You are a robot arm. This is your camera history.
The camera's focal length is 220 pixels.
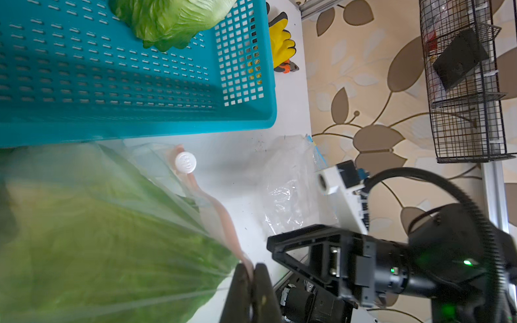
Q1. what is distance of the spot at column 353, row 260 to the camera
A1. 23.9 cm, roughly.

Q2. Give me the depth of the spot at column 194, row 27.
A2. Depth: 26.6 cm.

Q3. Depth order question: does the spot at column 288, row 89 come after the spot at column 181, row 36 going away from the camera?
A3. Yes

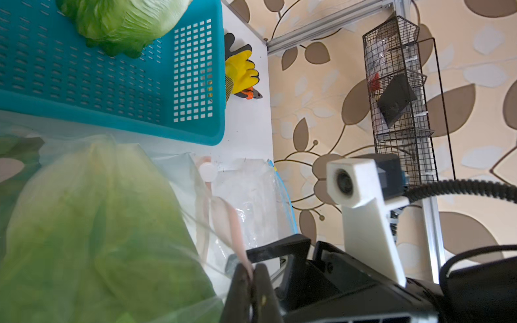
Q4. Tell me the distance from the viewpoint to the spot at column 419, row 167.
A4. The camera is 56.9 cm from the spot at column 419, row 167.

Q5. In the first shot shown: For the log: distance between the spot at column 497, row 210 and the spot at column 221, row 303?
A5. I get 63.5 cm.

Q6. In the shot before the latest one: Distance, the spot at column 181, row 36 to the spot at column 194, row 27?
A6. About 2.7 cm.

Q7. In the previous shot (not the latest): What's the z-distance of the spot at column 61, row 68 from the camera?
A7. I'd estimate 21.8 cm.

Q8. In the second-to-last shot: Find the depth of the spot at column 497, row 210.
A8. 52.2 cm, roughly.

